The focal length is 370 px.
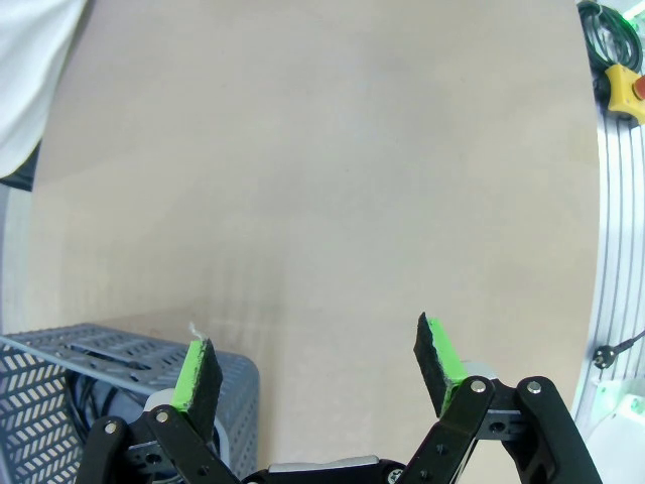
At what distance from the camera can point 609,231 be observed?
0.422m

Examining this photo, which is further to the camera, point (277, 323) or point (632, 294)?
point (632, 294)

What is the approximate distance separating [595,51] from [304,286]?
22.57 inches

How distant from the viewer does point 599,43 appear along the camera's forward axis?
16.09 inches

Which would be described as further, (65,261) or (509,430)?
(65,261)

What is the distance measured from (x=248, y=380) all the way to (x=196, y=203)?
0.512 feet

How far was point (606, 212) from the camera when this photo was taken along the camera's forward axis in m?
0.423

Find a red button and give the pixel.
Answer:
[640,88]

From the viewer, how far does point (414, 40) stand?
298mm

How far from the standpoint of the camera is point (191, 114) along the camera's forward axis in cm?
30.7

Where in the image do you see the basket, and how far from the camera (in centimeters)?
[60, 353], 19.8 centimeters

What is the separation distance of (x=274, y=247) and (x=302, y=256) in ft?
0.081

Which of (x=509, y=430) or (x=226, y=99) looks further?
(x=226, y=99)

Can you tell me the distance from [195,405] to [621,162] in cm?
62.4

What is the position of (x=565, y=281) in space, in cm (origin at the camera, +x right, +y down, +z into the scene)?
(22.6, 3.2, 28.8)

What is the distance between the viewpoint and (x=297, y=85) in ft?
0.994

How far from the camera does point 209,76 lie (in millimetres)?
307

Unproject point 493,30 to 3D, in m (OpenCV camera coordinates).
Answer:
(0.171, -0.217, 0.295)

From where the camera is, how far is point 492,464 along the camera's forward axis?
0.288m
